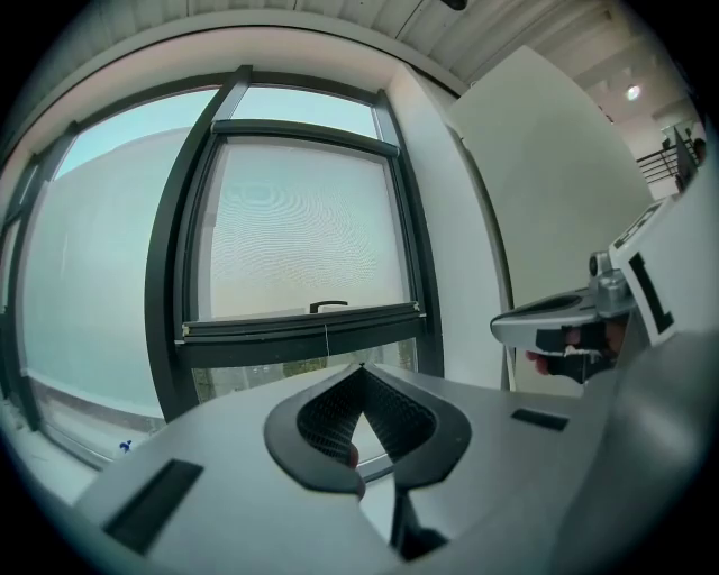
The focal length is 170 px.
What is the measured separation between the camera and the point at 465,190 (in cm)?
47.8

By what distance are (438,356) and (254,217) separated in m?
0.865

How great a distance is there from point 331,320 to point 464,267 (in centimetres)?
47.1

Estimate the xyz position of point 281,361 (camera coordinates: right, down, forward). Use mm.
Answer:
(-226, 220, 438)

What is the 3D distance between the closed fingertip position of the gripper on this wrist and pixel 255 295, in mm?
511

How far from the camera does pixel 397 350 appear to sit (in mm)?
684

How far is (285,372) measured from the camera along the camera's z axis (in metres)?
0.501

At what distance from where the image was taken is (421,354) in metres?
0.676

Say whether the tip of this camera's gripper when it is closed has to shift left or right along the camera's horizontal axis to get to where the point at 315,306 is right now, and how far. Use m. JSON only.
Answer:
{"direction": "left", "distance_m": 0.153}

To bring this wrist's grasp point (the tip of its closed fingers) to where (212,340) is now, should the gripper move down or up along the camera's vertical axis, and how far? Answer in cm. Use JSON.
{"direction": "down", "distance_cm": 10.0}

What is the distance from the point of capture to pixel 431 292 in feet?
2.067

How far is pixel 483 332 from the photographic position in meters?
0.455

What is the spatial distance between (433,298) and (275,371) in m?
0.622

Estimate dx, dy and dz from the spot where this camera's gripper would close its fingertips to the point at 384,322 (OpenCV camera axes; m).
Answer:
(0.077, 0.079, 0.465)

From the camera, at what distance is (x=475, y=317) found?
1.587ft

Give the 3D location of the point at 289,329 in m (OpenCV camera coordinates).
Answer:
(-0.203, 0.128, 0.456)

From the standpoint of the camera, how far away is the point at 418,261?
661 mm

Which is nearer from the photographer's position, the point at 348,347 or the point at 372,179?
the point at 348,347

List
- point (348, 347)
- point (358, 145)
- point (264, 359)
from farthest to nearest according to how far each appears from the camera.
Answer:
point (358, 145) > point (348, 347) > point (264, 359)

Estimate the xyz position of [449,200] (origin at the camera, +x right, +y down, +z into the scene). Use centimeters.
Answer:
(33.2, -31.3, 54.9)

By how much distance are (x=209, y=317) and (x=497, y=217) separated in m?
0.912

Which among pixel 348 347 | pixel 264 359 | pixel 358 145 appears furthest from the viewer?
pixel 358 145

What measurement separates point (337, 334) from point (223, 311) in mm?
371

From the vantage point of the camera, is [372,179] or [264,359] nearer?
[264,359]

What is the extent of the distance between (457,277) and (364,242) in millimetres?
380

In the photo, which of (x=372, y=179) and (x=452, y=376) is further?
(x=372, y=179)

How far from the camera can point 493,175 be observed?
1.231 feet
